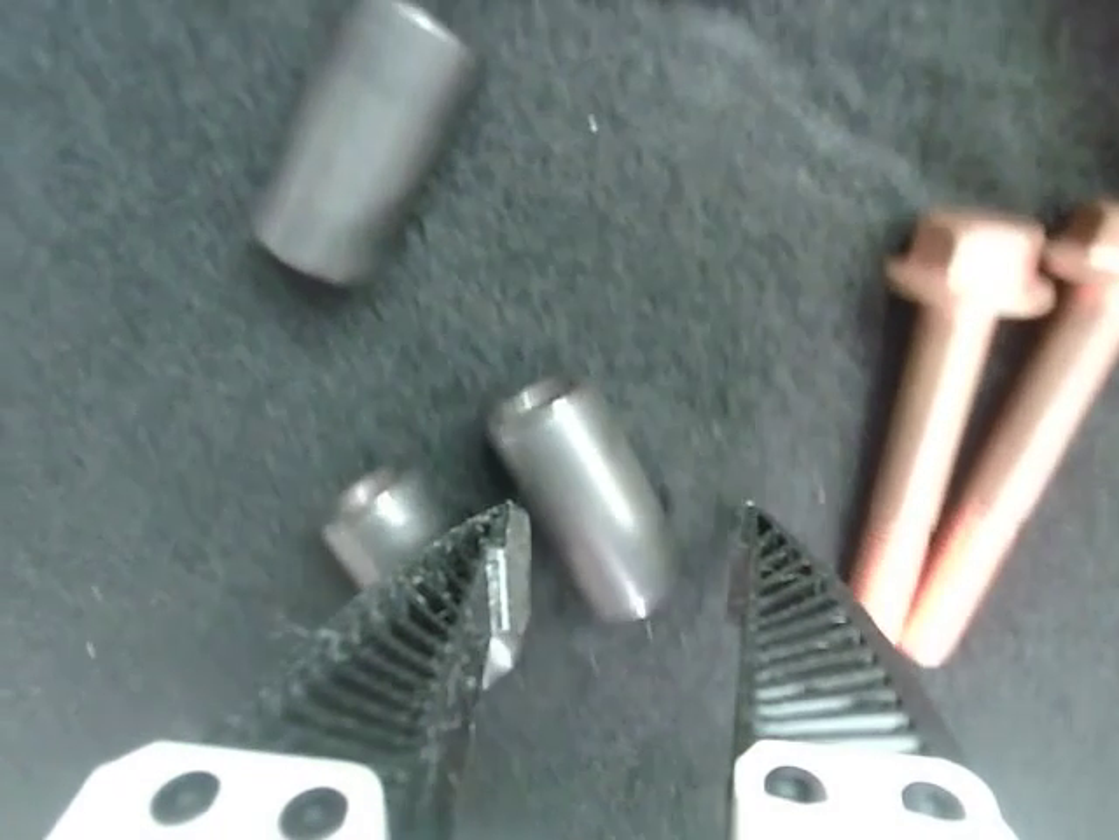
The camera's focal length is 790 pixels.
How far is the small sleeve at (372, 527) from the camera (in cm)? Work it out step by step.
Actual span: about 1.9 cm
Edges: (335, 557), (424, 486)
Apparent span = sqrt((424 - 335)^2 + (557 - 486)^2) = 114 px
Depth = focal length * actual span / apparent span = 790 * 1.9 / 114 = 13.2 cm
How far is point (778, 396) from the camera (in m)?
0.131
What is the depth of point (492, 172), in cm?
12.0
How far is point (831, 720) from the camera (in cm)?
8.5
